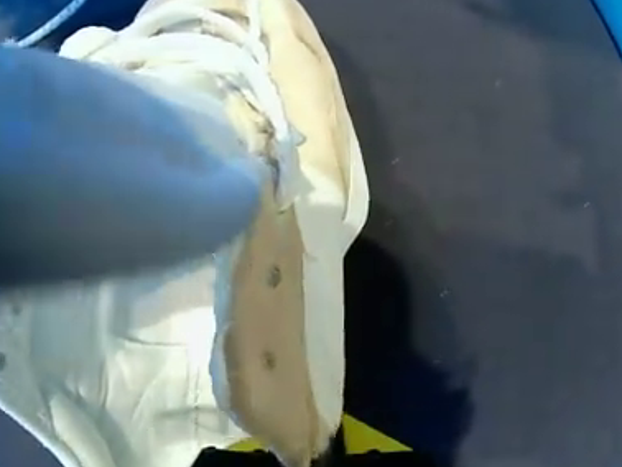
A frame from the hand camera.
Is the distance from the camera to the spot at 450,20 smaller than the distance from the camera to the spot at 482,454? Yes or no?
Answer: No.
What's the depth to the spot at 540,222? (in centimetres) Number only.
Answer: 15.6
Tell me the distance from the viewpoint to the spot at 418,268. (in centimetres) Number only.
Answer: 15.8
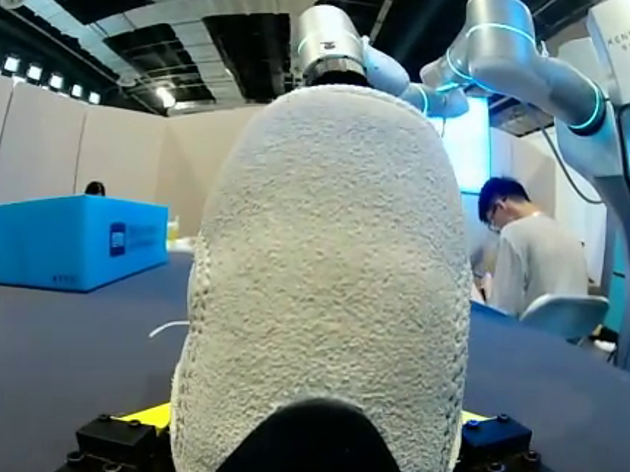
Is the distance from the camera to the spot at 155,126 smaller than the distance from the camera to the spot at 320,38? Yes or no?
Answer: No.
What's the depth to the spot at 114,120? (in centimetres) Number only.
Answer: 209.2
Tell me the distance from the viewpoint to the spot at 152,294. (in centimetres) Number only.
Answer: 38.8
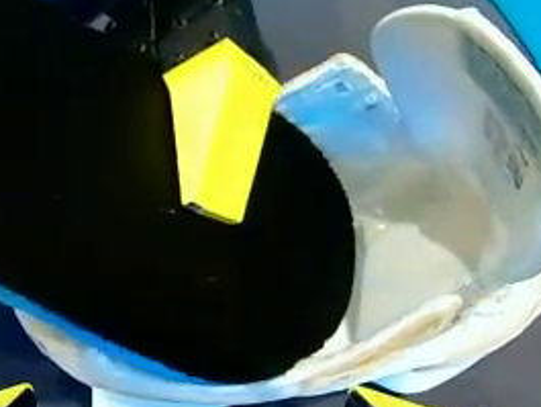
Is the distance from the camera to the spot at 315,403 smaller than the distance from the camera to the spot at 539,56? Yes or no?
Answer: Yes.
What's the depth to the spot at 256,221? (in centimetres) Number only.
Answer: 11.1
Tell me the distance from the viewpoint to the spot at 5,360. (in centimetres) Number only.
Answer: 17.6
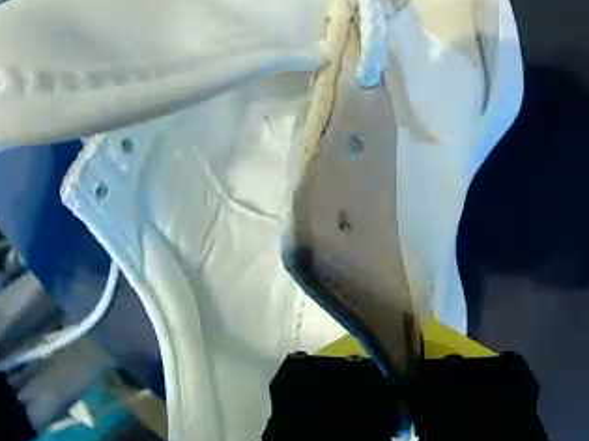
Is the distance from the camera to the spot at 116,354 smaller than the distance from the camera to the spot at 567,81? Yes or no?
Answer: No.
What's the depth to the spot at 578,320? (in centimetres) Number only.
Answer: 18.9
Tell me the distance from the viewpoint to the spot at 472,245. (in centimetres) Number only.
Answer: 21.0
